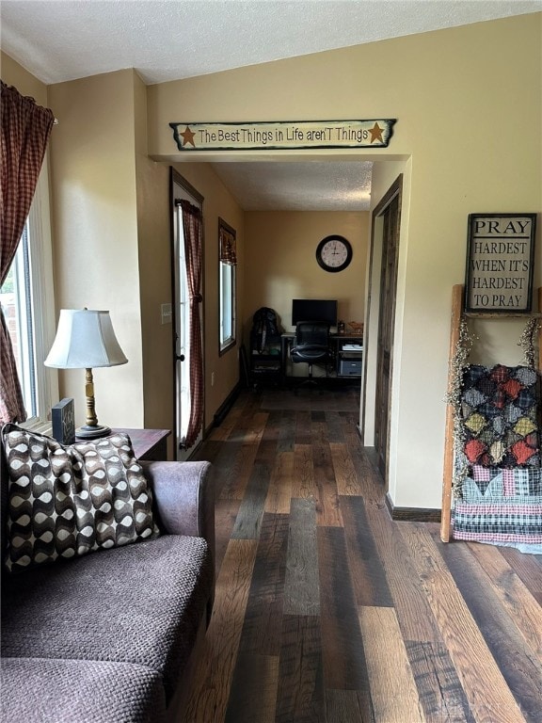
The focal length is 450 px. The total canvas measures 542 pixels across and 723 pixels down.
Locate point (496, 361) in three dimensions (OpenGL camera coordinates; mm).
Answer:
(1256, 3, -2516)

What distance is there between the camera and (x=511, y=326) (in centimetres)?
247

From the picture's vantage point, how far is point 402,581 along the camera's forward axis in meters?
2.10

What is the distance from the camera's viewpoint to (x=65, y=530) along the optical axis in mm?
1431

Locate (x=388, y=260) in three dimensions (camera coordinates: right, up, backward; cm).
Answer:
(87, 75, -336)

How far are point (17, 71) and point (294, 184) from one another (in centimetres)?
311

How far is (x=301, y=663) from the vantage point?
1.62 metres

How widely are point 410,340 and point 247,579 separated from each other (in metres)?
1.51

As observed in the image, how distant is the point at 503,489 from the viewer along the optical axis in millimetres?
2404

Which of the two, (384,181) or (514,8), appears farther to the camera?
(384,181)

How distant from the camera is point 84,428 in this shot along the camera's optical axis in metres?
2.07

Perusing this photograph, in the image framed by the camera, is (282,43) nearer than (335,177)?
Yes

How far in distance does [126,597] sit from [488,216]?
2.38m

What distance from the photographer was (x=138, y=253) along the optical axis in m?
2.39

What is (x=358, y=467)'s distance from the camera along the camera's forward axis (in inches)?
137

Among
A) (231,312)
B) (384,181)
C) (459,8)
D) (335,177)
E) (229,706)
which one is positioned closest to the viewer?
(229,706)

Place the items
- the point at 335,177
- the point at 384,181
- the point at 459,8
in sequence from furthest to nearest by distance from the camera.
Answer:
1. the point at 335,177
2. the point at 384,181
3. the point at 459,8

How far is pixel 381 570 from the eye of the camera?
2.17 meters

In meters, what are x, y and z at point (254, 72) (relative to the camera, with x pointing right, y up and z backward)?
(-0.09, 1.53, -2.40)

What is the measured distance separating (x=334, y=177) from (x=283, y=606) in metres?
3.85

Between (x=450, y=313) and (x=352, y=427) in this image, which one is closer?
(x=450, y=313)

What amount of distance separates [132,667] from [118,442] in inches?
32.1

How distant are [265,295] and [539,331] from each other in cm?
450
